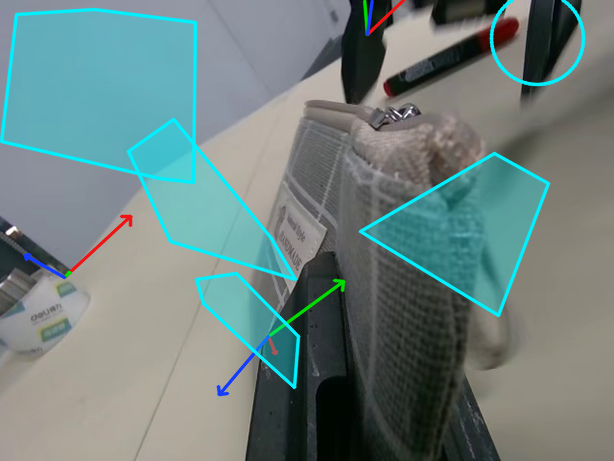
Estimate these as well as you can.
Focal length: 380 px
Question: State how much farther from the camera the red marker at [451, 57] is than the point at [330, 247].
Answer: 21.9 centimetres.

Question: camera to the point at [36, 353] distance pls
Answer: 39.3 centimetres.

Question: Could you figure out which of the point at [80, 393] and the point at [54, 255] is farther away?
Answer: The point at [54, 255].

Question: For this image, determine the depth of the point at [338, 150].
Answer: 12.2 centimetres.

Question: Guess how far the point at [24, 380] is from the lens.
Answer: 37.1 centimetres.

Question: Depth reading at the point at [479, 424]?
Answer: 6.1 centimetres.

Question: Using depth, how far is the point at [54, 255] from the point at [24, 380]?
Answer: 48.6 centimetres.

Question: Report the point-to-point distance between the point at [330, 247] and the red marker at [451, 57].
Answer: 29.5 centimetres.

